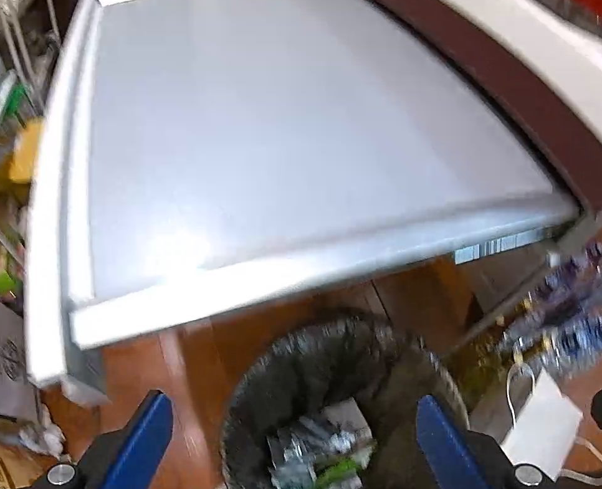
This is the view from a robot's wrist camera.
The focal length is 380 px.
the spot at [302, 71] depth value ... 31.9 cm
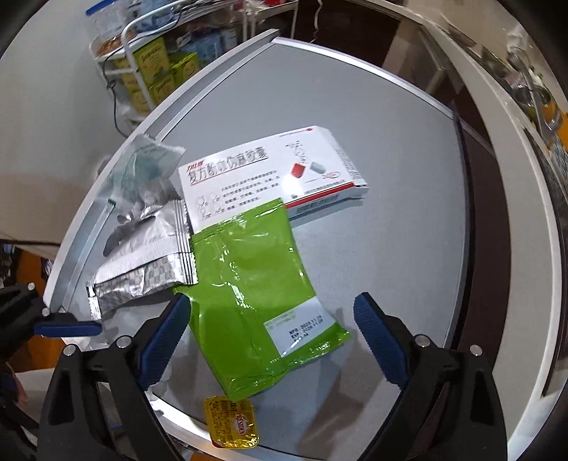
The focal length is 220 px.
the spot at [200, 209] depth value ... 15.1 cm
